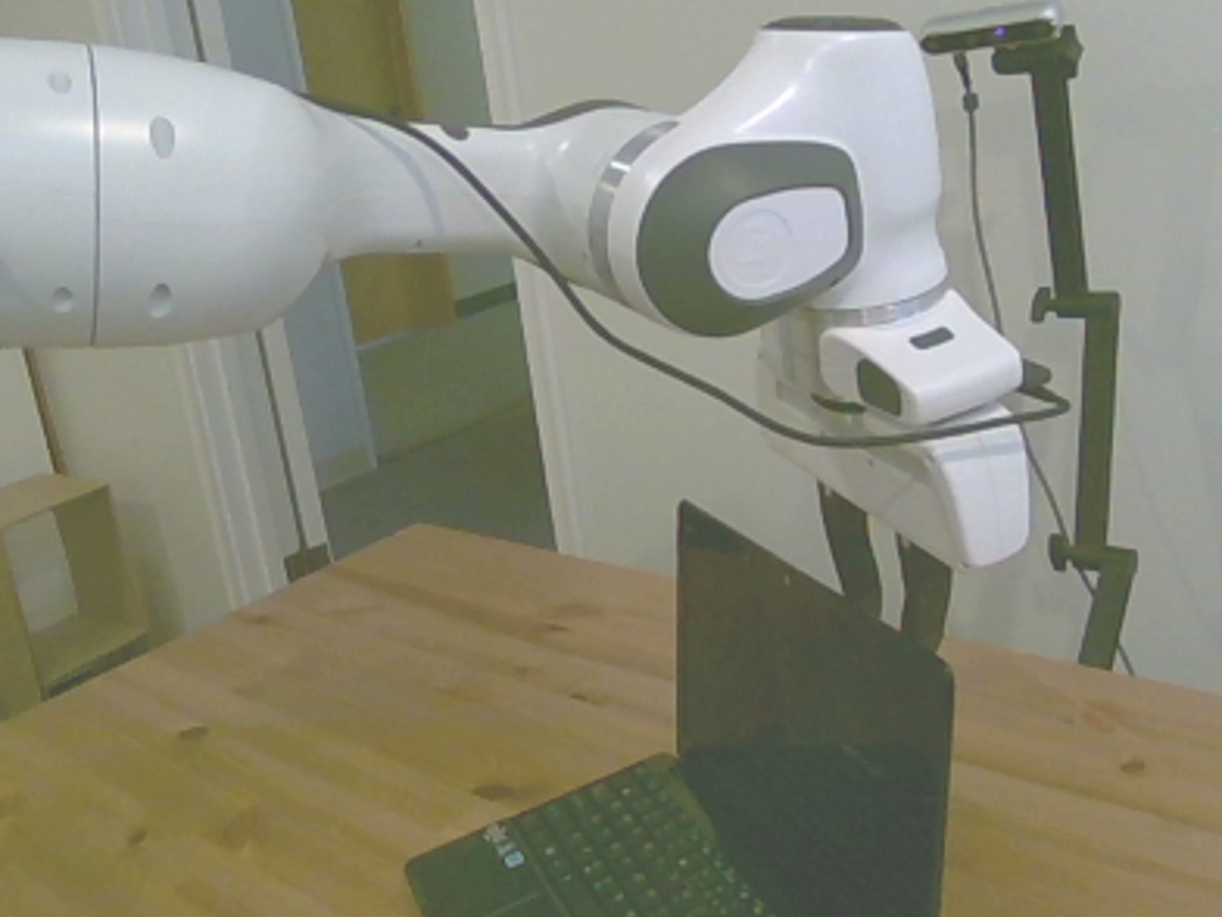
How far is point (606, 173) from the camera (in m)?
0.551
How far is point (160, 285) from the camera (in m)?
0.416
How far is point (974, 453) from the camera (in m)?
0.558
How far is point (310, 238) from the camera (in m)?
0.454
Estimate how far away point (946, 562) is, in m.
0.637
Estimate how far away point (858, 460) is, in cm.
64.1
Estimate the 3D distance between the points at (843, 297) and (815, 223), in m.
0.063
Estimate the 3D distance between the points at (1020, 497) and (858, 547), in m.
0.151
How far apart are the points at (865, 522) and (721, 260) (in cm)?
24.9
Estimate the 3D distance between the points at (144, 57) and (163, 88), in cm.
1.9
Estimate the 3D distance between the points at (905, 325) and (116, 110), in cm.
35.6
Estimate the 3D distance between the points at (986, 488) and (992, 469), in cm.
0.9
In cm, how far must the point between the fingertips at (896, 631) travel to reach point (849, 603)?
3.2
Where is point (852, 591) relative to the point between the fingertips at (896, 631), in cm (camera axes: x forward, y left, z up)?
1.4, 2.2, 2.1
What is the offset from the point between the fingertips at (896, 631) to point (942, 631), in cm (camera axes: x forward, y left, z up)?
-3.9, -1.6, 0.8
